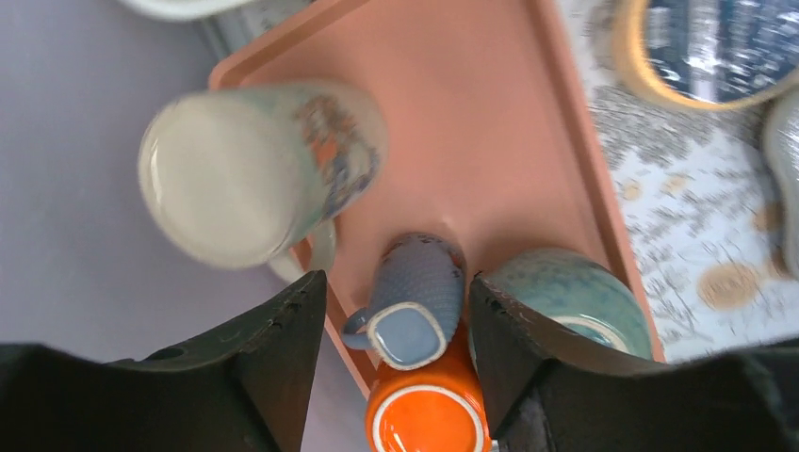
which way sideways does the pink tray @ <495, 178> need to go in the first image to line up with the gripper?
Left

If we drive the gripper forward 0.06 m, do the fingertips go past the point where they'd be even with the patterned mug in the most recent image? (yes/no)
Yes

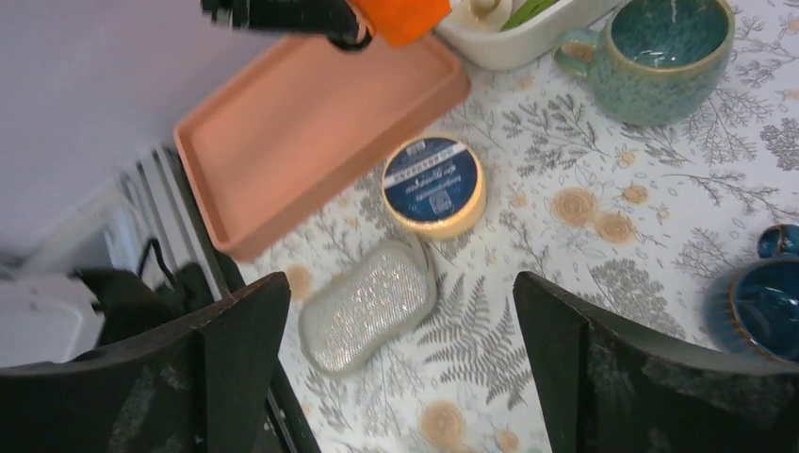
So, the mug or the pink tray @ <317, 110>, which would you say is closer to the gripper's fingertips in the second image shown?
The mug

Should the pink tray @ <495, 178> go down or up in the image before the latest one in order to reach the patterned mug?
Down

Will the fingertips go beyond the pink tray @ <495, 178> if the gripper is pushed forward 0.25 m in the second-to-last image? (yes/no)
Yes

